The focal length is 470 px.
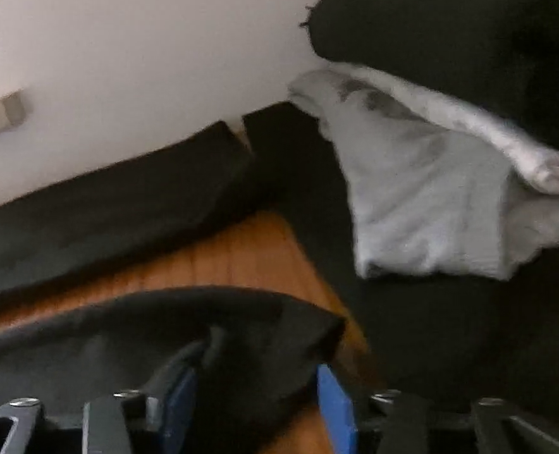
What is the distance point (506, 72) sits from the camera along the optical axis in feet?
0.571

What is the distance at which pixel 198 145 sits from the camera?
441 mm

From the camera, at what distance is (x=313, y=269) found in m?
0.240

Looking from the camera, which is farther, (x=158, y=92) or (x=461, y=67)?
(x=158, y=92)

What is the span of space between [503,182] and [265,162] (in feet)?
0.668

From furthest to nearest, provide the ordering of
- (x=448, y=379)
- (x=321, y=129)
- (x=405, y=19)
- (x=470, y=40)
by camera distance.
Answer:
(x=321, y=129) > (x=405, y=19) > (x=470, y=40) > (x=448, y=379)

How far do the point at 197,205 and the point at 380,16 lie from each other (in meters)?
0.176

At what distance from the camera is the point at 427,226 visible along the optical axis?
7.19 inches

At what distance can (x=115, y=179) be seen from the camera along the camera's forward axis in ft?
1.349

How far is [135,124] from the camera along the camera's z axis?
460 millimetres

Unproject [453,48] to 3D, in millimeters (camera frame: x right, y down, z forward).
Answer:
(85, -88, 207)

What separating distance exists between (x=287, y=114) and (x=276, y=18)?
0.099 m

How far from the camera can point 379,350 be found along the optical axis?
16.0 cm

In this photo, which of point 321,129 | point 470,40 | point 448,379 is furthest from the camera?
point 321,129

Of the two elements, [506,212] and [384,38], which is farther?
[384,38]

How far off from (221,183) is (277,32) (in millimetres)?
201

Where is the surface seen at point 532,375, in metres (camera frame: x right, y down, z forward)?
(0.080, 0.045, 0.127)

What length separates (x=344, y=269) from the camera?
213mm

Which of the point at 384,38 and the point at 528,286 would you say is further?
the point at 384,38

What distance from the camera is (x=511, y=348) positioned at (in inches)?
5.35

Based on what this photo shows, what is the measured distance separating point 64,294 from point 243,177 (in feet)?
0.475

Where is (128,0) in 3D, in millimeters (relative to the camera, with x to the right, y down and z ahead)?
(-142, -222, 400)

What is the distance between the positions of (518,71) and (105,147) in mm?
408
